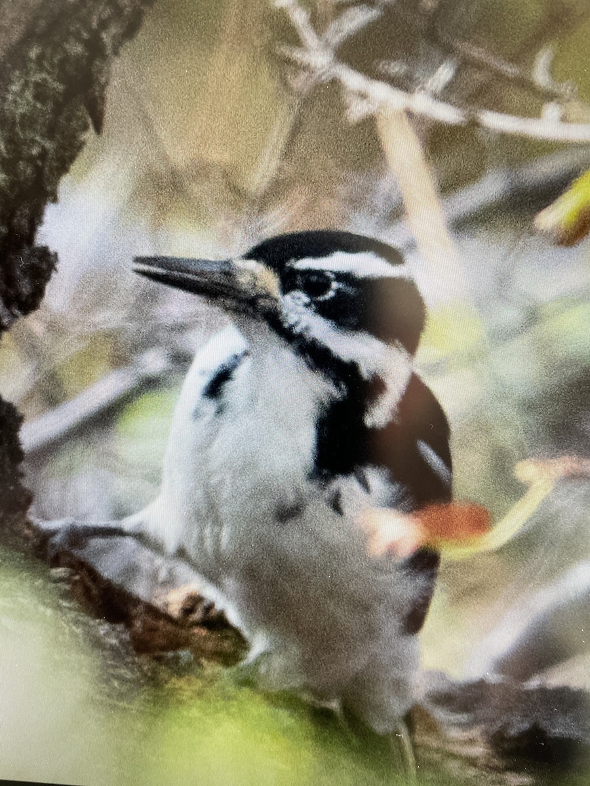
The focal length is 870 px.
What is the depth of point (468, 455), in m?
0.194
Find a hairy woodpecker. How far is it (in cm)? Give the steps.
Pixel: (307, 462)
Endpoints: (288, 234), (327, 702)
Span in pixels = √((327 − 288)² + (702 − 234)²) = 470 px
True span ≈ 10.5 cm
Depth = focal length × true span / span in pixels = 870 × 10.5 / 470 = 19.4 cm
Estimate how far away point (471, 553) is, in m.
0.192
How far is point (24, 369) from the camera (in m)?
0.199
